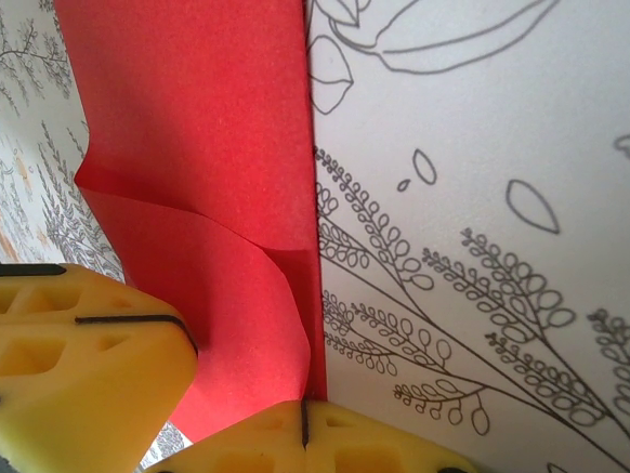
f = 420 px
Tell me which way, left or right, the TCP should go for the red sheet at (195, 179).
left
can u tell if the paper at (478, 125) is left or right of gripper
right
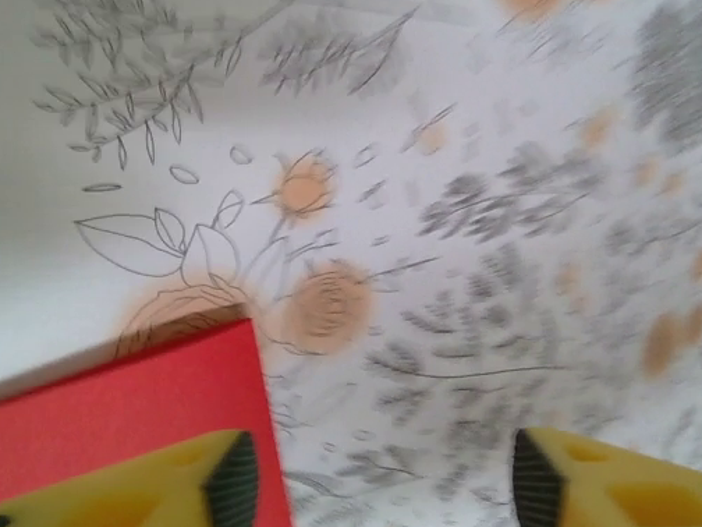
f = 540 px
Tell me which way, left or right, the TCP should go for the red paper sheet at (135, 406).
left
